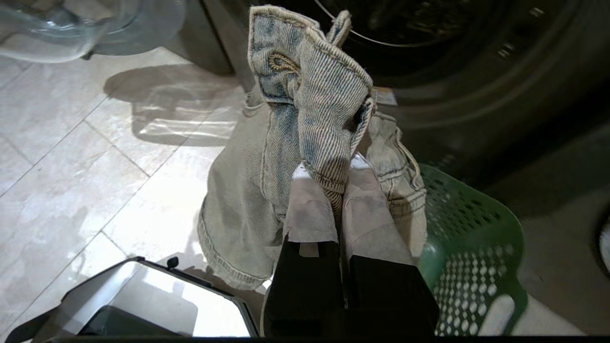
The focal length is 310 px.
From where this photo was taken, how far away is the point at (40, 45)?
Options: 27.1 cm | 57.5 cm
57.5 cm
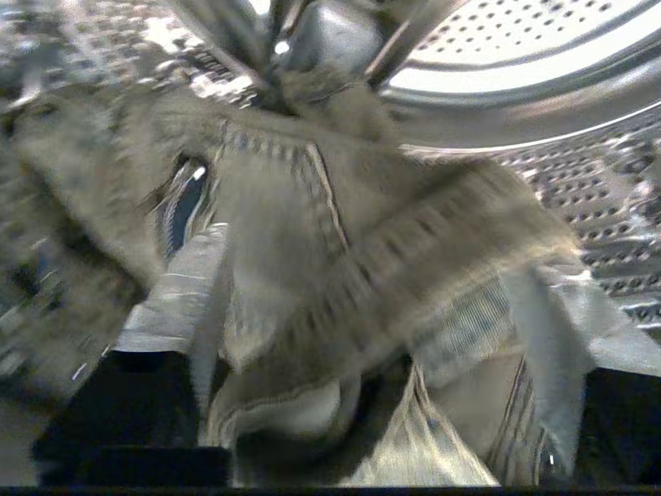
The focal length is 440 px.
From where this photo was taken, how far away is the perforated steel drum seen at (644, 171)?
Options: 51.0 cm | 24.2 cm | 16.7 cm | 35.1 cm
35.1 cm
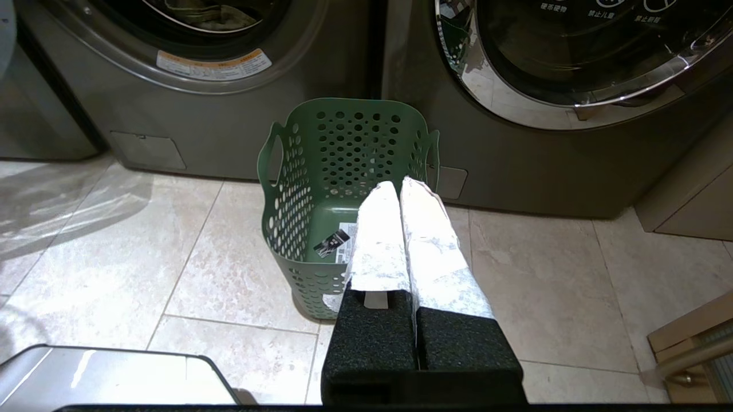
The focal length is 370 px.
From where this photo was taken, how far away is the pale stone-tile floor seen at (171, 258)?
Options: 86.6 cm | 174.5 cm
86.6 cm
